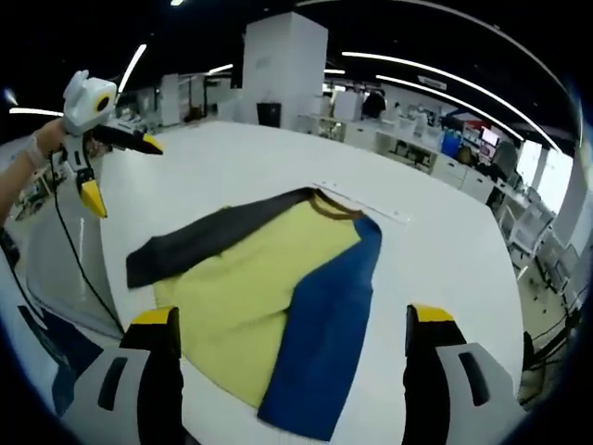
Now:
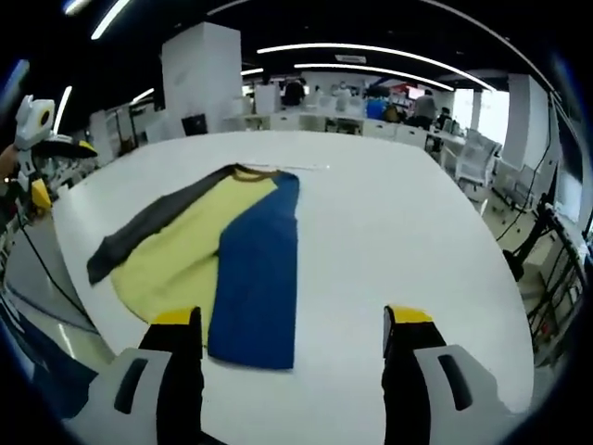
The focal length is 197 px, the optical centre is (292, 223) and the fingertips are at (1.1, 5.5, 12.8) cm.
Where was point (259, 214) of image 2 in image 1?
[339, 275]
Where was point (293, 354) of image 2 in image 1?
[334, 425]
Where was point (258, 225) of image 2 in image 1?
[336, 290]
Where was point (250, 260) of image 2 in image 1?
[321, 332]
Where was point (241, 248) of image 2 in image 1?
[314, 313]
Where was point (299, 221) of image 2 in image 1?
[374, 290]
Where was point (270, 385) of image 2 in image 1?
out of view
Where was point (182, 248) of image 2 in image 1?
[247, 290]
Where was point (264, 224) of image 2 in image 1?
[343, 292]
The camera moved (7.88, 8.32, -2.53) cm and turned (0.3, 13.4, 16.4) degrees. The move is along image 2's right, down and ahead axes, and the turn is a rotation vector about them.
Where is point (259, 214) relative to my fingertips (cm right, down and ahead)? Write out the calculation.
In image 1: (339, 275)
Lens distortion: small
Without the rotation = (339, 275) rotated by (-0.3, -13.4, -16.4) degrees = (305, 266)
Parallax in y = 266 - 214 = 52 px
Pixels from centre = 266 - 223 = 43 px
Depth = (focal length * move down - pixels from centre * move ahead) / parallax = (197 * 8.32 - 43 * (-2.53)) / 52 = (1639.04 - (-108.79)) / 52 = 1747.83 / 52 = 33.6 cm
Right of the camera = (x - centre x) * depth / focal length = (259 - 292) * 33.6 / 197 = -5.6 cm
Down from the camera = (y - centre y) * depth / focal length = (214 - 223) * 33.6 / 197 = -1.5 cm
From the fingertips = (right, down, depth) - fingertips = (-5.6, -1.5, 33.6) - (1.1, 5.5, 12.8) = (-6.7, -7.0, 20.8) cm
Is that point where the fingertips would close? no
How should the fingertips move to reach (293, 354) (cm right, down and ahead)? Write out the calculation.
In image 1: (334, 425)
Lens distortion: too large to triangulate
Depth by eye ≈ 16.0 cm
Right of the camera ≈ 0.1 cm
Down from the camera ≈ 12.7 cm
From the fingertips = (right, down, depth) - fingertips = (0.1, 12.7, 16.0) - (1.1, 5.5, 12.8) = (-1.0, 7.2, 3.2) cm
Is that point where the fingertips would close? no
